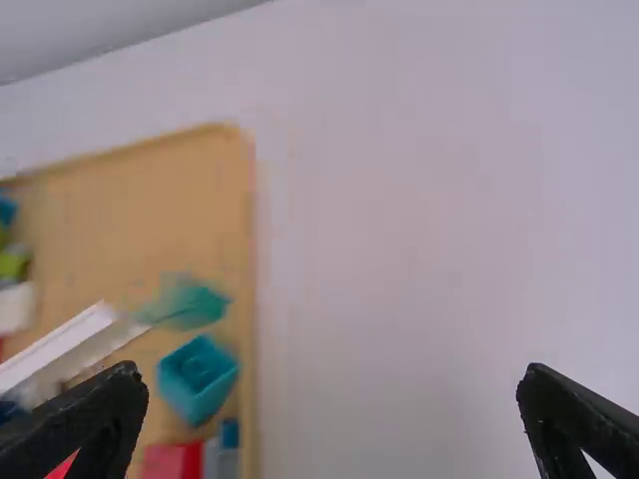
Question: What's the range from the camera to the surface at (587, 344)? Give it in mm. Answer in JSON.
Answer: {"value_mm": 186}

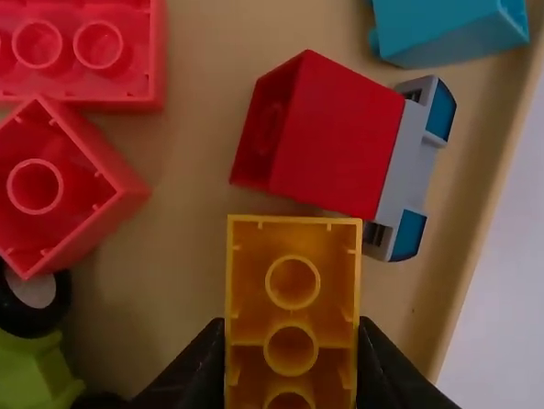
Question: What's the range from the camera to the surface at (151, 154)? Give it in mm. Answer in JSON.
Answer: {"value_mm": 109}

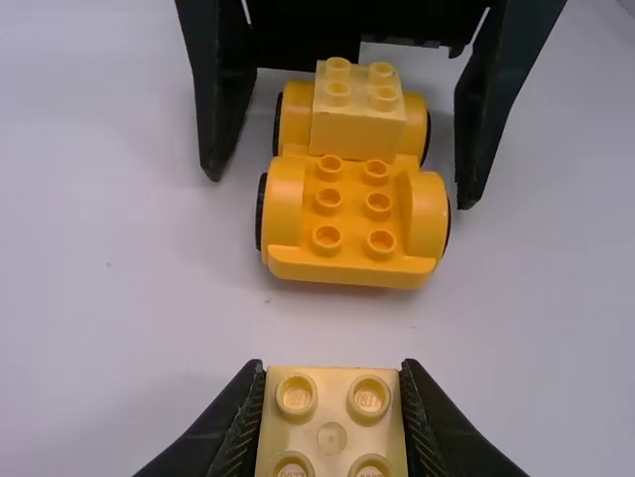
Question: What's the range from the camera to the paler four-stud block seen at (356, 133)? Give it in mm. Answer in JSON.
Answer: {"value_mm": 134}

